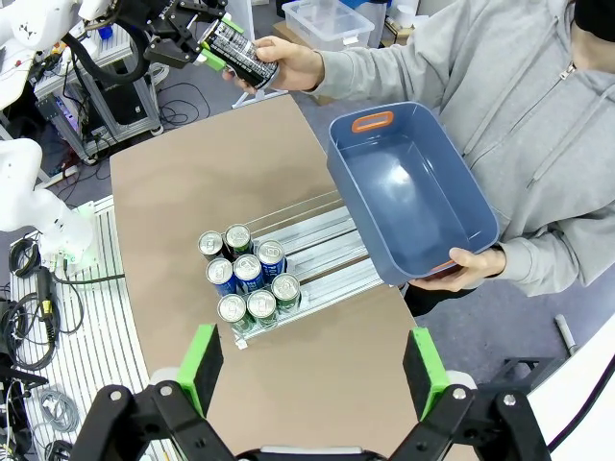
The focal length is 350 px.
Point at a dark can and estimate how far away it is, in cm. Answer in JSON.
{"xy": [270, 252], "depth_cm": 64.9}
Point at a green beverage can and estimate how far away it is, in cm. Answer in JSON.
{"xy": [261, 302], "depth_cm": 60.6}
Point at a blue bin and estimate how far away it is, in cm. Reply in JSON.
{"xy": [415, 201], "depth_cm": 58.9}
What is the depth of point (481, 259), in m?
0.461
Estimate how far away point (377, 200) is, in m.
0.586
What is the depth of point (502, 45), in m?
0.437
